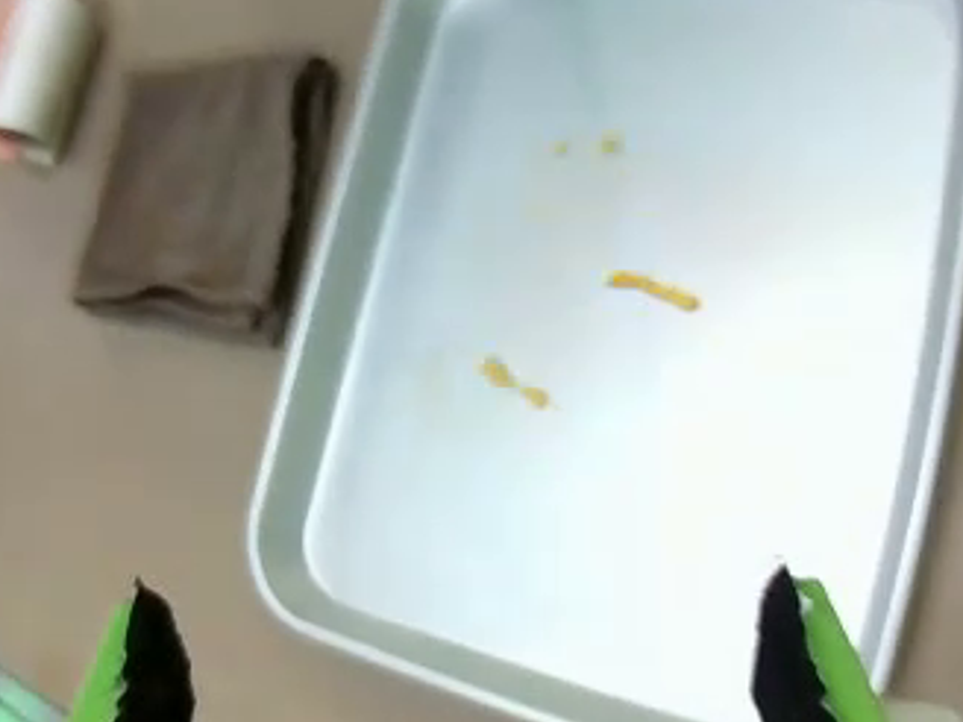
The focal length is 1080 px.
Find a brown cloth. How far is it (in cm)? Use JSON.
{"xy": [212, 183], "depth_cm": 60.8}
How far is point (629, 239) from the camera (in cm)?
46.3
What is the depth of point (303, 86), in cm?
58.5
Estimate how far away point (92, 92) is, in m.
0.72
